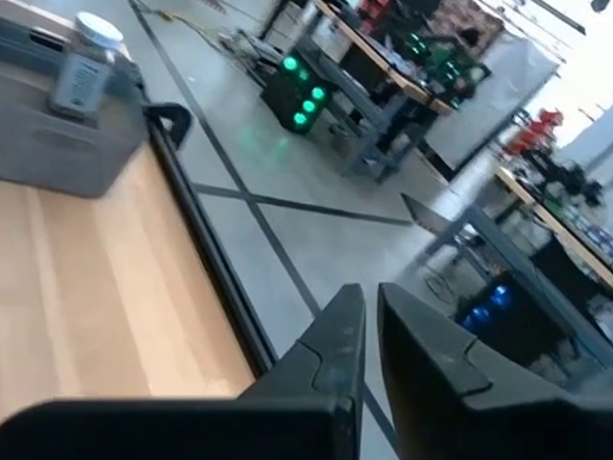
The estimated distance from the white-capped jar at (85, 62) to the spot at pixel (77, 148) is 11 cm.
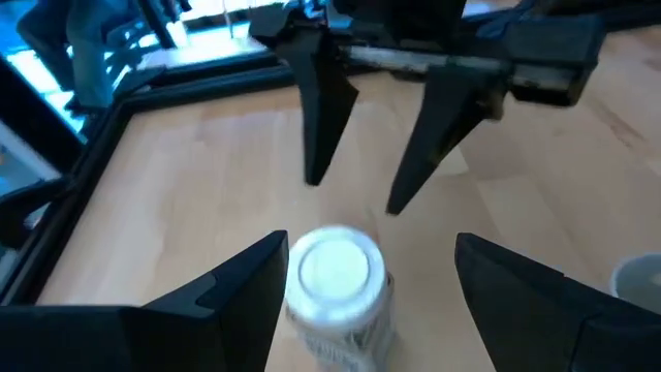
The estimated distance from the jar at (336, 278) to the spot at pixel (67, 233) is 31 cm.
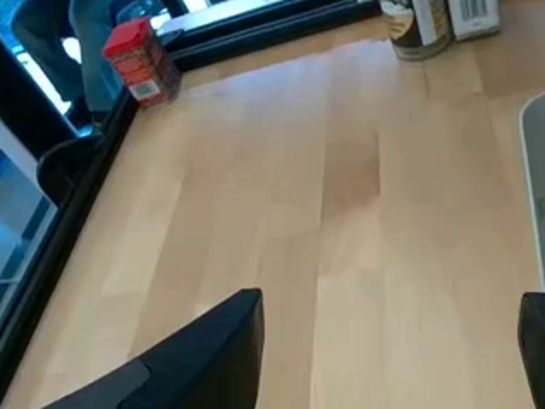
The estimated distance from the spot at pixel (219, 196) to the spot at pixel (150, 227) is 7 cm.
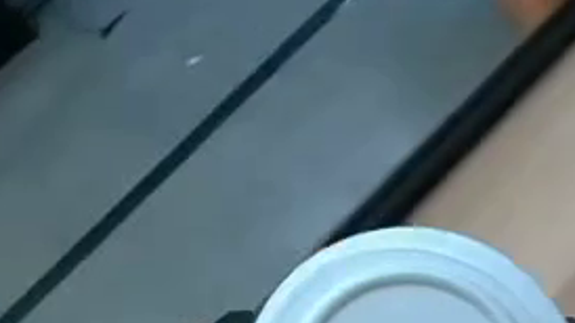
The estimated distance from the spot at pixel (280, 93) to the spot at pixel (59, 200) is 74 cm.
